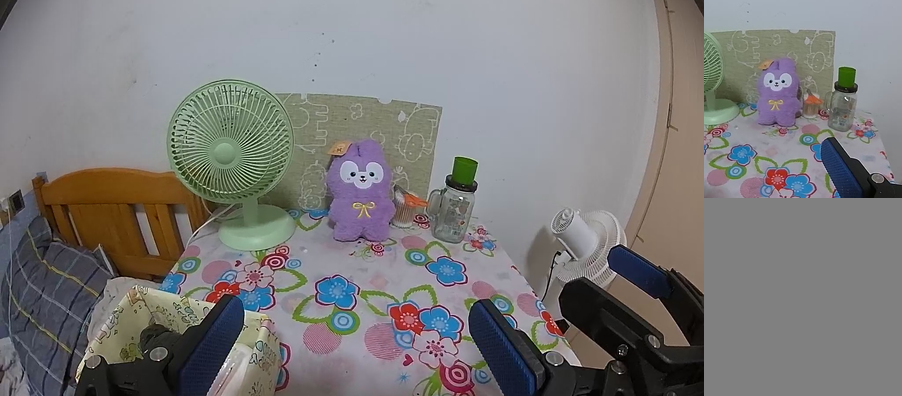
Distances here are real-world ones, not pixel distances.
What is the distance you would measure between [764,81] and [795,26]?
0.213m

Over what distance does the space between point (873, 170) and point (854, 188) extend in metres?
0.397

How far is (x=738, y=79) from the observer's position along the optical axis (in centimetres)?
68.4

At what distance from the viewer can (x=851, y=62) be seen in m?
0.632

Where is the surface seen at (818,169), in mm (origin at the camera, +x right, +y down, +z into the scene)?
(45, 165, 424)

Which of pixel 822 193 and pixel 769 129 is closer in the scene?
pixel 822 193

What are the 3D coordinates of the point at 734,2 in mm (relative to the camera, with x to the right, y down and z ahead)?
(-226, -344, 563)

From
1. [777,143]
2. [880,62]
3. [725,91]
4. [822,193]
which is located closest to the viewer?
[822,193]

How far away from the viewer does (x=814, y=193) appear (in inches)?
14.03

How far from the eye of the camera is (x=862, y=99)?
0.683 m

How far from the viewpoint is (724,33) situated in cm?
61.1

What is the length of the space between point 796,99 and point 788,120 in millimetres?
71

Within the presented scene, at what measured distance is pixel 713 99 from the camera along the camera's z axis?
23.36 inches

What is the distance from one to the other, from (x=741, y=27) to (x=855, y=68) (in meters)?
0.429

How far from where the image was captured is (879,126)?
722 mm

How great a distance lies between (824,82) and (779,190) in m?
0.416

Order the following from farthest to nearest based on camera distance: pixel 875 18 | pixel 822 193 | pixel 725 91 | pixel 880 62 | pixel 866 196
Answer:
pixel 725 91
pixel 880 62
pixel 875 18
pixel 822 193
pixel 866 196

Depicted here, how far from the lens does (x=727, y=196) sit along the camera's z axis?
322 mm

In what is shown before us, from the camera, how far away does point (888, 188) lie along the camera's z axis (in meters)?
0.076

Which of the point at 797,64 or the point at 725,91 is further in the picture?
the point at 725,91

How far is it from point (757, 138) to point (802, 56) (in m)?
0.312

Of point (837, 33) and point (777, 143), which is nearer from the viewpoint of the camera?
point (777, 143)

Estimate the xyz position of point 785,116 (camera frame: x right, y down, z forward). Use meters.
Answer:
(-0.052, 0.054, 0.571)
